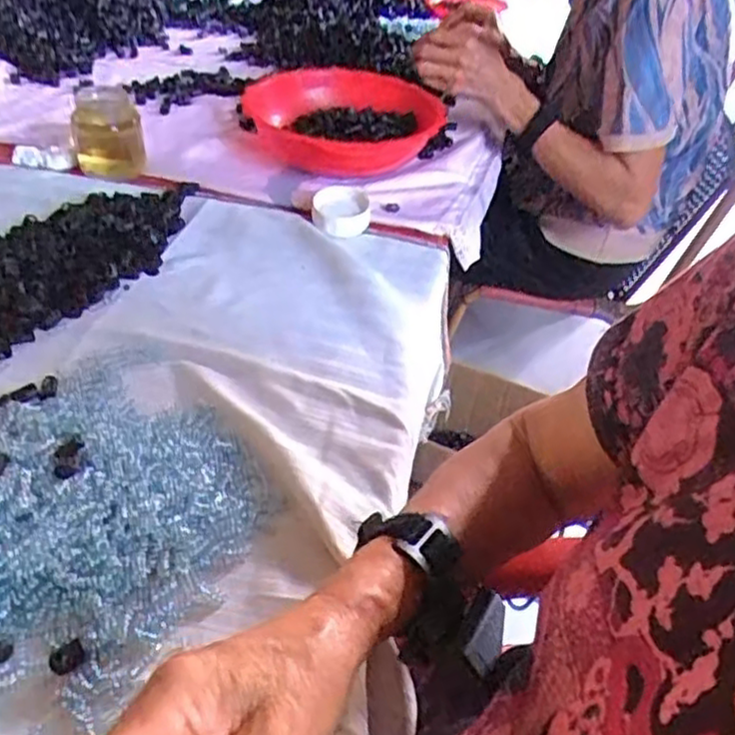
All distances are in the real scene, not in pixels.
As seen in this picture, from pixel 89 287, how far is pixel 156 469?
243 mm

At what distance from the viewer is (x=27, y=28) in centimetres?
93.0

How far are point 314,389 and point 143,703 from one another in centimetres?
33.8

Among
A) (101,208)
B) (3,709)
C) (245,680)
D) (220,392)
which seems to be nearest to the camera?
(245,680)

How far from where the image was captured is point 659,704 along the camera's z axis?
0.716ft

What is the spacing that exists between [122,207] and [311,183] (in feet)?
0.747

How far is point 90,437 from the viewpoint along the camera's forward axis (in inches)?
18.61

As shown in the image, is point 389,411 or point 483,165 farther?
point 483,165

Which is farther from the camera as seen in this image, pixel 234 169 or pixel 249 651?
pixel 234 169

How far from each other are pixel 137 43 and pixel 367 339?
0.778m

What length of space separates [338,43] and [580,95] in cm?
49.9

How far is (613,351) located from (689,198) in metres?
0.772

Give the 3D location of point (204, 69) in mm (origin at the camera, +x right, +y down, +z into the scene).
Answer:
(-269, -492, 1162)

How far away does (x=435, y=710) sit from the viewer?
1.548 feet

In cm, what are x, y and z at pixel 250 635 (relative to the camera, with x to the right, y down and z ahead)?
(-4.7, 10.7, 28.1)

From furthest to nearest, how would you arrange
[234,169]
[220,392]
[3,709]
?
[234,169], [220,392], [3,709]

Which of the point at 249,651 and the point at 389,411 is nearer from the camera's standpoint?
the point at 249,651

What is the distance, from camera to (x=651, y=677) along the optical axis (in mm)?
228

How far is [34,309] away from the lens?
1.936 feet

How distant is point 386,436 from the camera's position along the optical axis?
0.541 m

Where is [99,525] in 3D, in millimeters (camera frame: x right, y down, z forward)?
(-163, 96, 428)

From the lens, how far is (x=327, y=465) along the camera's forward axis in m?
0.507

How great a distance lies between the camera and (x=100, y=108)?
28.87 inches
